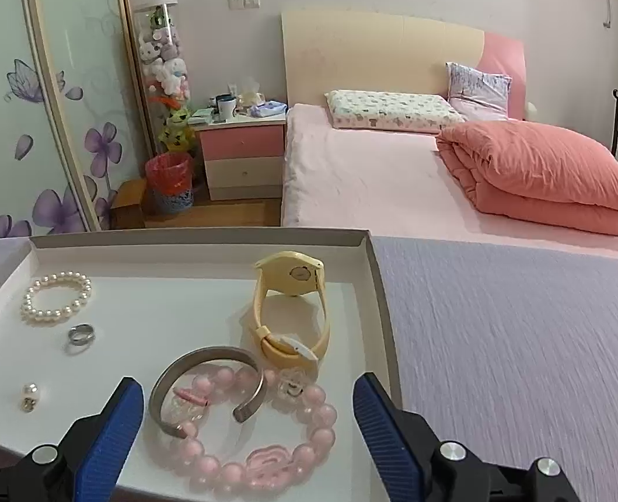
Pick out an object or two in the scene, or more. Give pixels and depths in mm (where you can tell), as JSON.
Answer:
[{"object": "grey metal cuff", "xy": [208, 386], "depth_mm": 186}, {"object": "yellow watch", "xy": [292, 310], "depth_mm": 254}, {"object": "table", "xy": [541, 375], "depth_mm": 206}, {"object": "pink bead bracelet", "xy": [262, 451]}]

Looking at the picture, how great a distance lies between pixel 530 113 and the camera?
187.0 cm

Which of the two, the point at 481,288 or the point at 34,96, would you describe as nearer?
the point at 481,288

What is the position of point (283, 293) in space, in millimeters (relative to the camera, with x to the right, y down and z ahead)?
(-18, 30, 258)

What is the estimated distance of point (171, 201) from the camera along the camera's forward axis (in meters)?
1.805

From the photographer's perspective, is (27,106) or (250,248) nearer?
(250,248)

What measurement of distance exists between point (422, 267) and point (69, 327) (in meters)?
0.297

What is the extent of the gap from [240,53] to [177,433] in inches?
83.04

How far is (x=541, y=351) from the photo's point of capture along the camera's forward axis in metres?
0.224

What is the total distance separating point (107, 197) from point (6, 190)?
0.688m

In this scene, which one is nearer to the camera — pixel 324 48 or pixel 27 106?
pixel 27 106

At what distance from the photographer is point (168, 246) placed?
0.291m

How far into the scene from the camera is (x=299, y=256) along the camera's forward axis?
239 mm

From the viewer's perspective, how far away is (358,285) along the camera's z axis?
275 mm

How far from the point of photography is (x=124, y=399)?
0.087 meters

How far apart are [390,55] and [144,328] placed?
80.19 inches

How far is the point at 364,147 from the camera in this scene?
1417 mm

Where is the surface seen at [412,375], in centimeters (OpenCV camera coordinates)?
(6.8, 7.6, 21.1)
